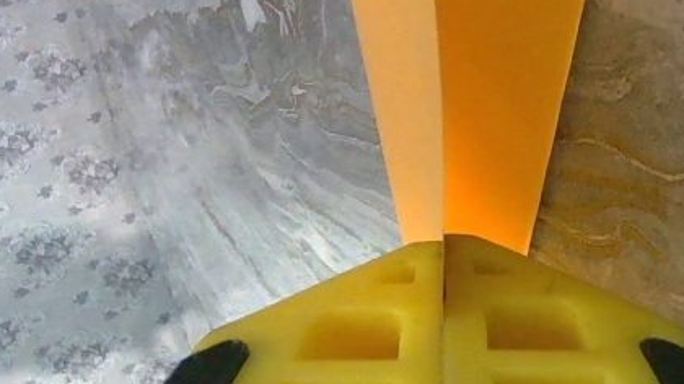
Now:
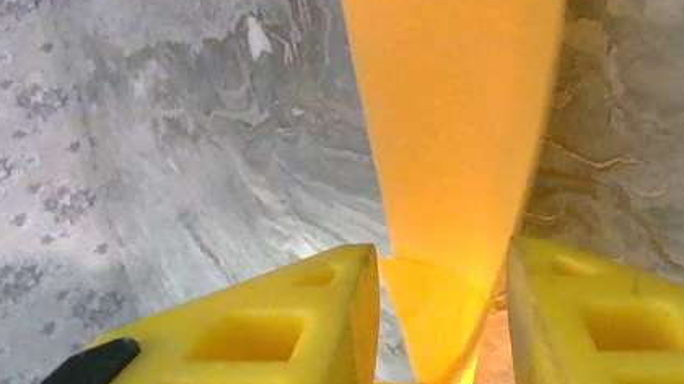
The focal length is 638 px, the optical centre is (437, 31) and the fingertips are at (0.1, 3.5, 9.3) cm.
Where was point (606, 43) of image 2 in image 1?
[683, 13]
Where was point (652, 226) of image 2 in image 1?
out of view
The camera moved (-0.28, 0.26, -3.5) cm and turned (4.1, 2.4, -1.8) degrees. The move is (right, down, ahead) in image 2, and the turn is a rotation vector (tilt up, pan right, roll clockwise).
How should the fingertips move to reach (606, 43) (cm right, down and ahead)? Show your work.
In image 1: (683, 13)
Lens distortion: small
Without the rotation = (683, 13) rotated by (-4.1, -2.4, 1.8) degrees = (653, 66)
Shift in x = 653 − 606 = 47 px
Pixels from centre = 653 − 437 = 216 px
Depth = (focal length × move right − pixels from centre × move ahead) / shift = (638 × (-0.28) − 216 × (-3.5)) / 47 = (-178.64 − (-756)) / 47 = 577.36 / 47 = 12.3 cm
Right of the camera = (x − centre x) × depth / focal length = (606 − 437) × 12.3 / 638 = 3.3 cm
Down from the camera = (y − centre y) × depth / focal length = (43 − 31) × 12.3 / 638 = 0.2 cm
From the fingertips = (right, down, depth) − fingertips = (3.3, 0.2, 12.3) − (0.1, 3.5, 9.3) = (3.2, -3.3, 3.0) cm
Would closing now pinch that exact spot? no
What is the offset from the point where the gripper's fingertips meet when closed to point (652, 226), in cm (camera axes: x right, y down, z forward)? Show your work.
In image 1: out of view, so can't triangulate
Estimated depth ≈ 12.4 cm
Right of the camera = (x − centre x) × depth / focal length = (652 − 437) × 12.4 / 638 = 4.2 cm
Down from the camera = (y − centre y) × depth / focal length = (226 − 31) × 12.4 / 638 = 3.8 cm
From the fingertips = (right, down, depth) − fingertips = (4.2, 3.8, 12.4) − (0.1, 3.5, 9.3) = (4.1, 0.3, 3.1) cm
Would closing now pinch that exact spot? no
